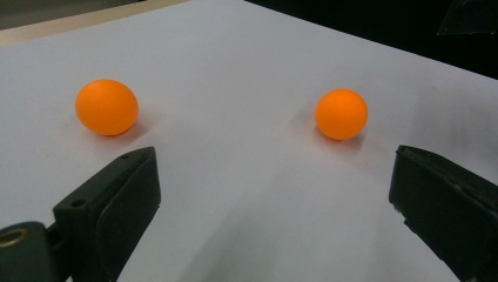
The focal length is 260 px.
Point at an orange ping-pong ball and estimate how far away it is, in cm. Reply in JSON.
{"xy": [106, 100], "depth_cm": 16.9}
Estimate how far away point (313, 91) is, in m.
0.264
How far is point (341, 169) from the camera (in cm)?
18.9
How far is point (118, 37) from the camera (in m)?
0.306
